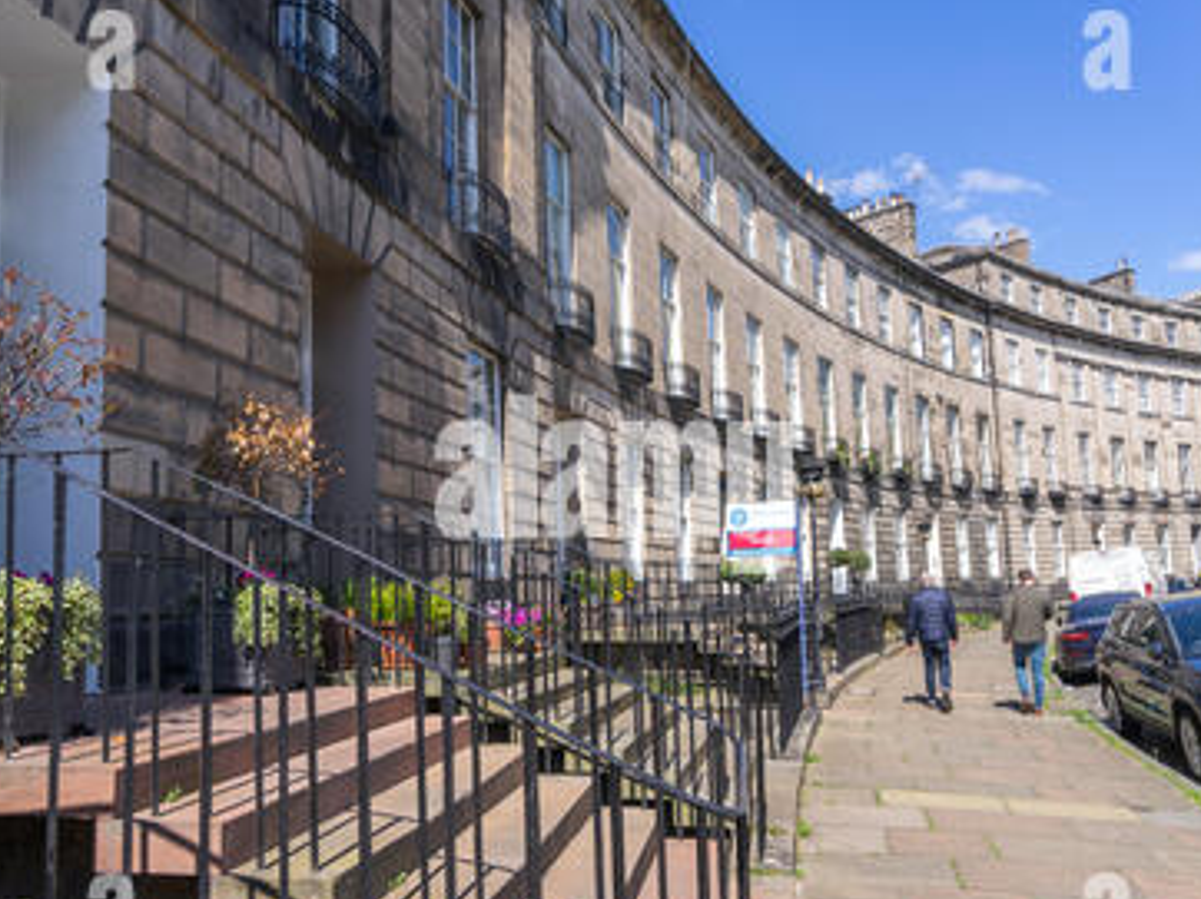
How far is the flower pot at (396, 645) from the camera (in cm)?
644.1
